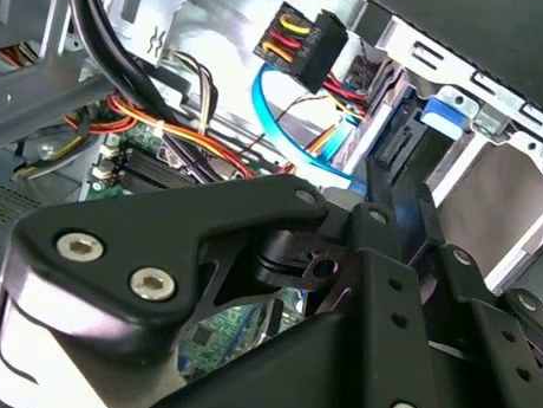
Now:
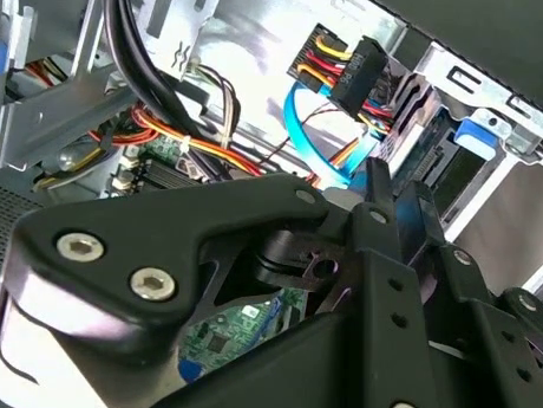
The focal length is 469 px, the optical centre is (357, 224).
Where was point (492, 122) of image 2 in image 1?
[459, 100]
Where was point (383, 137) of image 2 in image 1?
[358, 122]
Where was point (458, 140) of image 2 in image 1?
[424, 118]
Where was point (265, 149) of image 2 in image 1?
[245, 138]
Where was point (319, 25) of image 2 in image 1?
[285, 3]
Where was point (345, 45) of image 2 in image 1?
[309, 23]
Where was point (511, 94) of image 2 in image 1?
[475, 70]
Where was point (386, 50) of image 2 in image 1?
[347, 25]
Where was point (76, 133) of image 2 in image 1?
[48, 117]
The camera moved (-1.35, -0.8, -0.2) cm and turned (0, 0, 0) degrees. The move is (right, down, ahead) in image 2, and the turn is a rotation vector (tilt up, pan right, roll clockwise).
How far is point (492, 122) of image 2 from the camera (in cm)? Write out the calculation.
In image 1: (459, 100)
Lens distortion: small
Corrected for the turn = (459, 100) rotated by (0, 0, 0) degrees = (459, 100)
Parallax in x = 459 − 492 = -33 px
Pixels from centre = 459 − 357 = 102 px
Depth = (focal length × move right − pixels from centre × move ahead) ÷ parallax = (469 × (-1.35) − 102 × (-0.2)) ÷ (-33) = (-633.15 − (-20.4)) ÷ (-33) = -612.75 ÷ (-33) = 18.6 cm
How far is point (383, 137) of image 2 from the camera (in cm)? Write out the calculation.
In image 1: (358, 122)
Lens distortion: small
Corrected for the turn = (358, 122) rotated by (0, 0, 0) degrees = (358, 122)
Parallax in x = 358 − 383 = -25 px
Pixels from centre = 358 − 357 = 1 px
Depth = (focal length × move right − pixels from centre × move ahead) ÷ parallax = (469 × (-1.35) − 1 × (-0.2)) ÷ (-25) = (-633.15 − (-0.2)) ÷ (-25) = -632.95 ÷ (-25) = 25.3 cm
